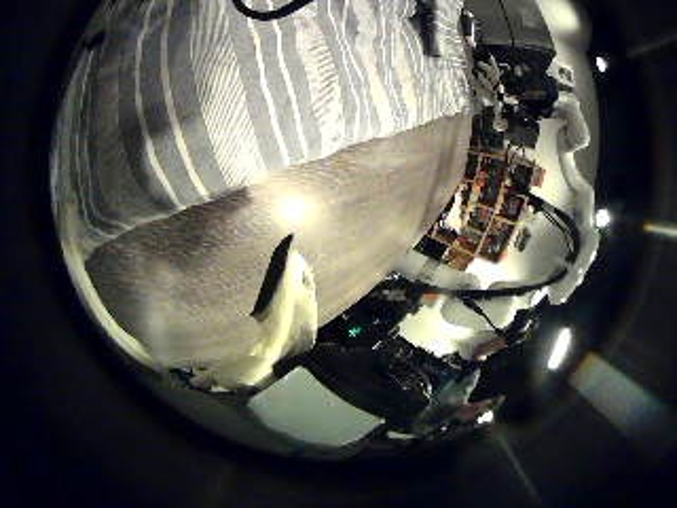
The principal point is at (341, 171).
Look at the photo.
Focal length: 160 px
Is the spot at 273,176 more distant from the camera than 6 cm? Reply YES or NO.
YES

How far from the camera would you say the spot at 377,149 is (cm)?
16.9 cm

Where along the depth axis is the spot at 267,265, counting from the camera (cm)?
11.3 cm

